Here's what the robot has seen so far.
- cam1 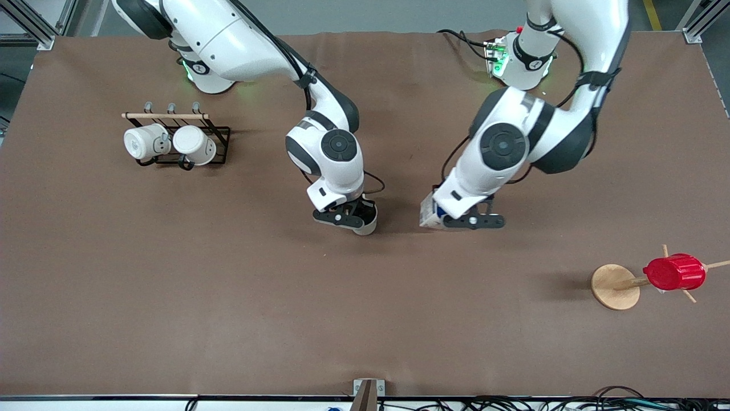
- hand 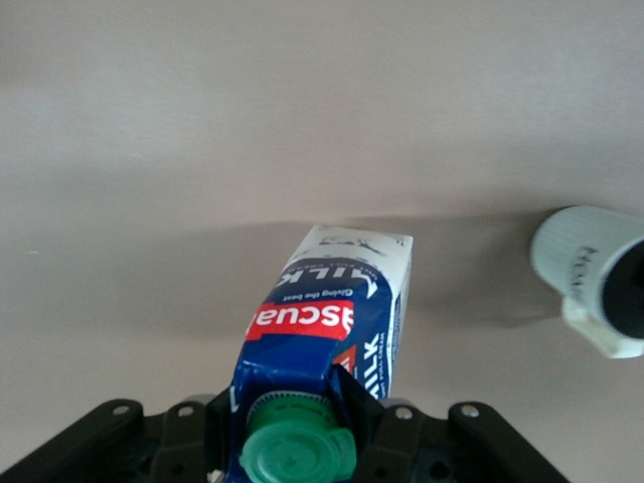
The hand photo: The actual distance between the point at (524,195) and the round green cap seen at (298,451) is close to 304 millimetres.
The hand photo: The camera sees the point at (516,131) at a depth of 319 millimetres.
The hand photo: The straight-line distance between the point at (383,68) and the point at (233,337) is 278 millimetres.
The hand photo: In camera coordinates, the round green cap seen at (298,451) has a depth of 110 millimetres.
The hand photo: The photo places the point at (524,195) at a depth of 334 millimetres.
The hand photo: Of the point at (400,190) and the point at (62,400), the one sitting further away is the point at (62,400).
